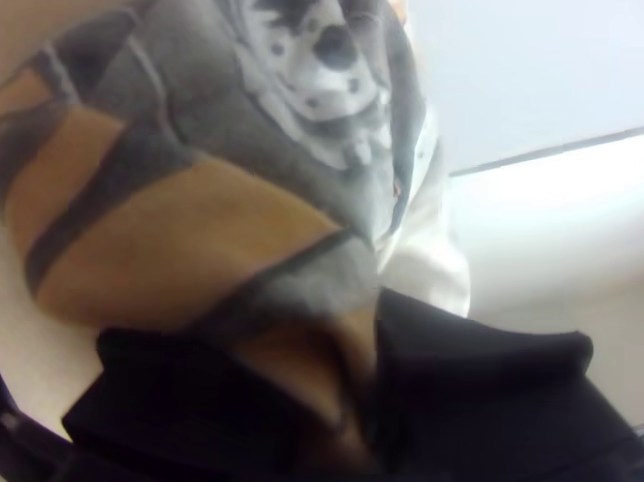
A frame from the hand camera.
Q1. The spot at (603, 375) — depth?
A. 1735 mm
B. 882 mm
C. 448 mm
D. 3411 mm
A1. B

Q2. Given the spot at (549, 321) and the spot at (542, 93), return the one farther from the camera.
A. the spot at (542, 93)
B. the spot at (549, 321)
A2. B

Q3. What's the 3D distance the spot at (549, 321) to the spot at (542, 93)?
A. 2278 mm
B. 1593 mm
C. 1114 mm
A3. C

